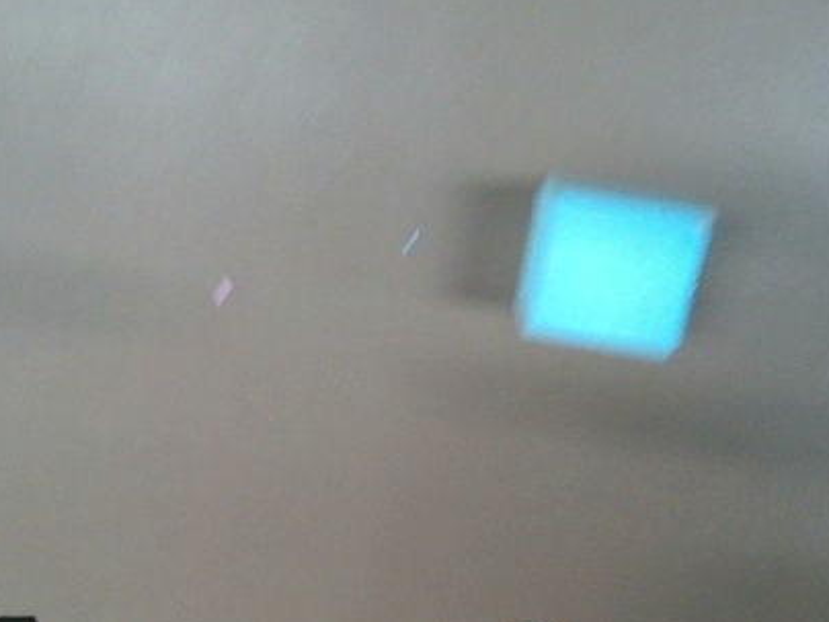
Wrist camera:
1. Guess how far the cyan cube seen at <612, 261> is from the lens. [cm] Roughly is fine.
33
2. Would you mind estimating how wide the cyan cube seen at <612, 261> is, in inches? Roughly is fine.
3
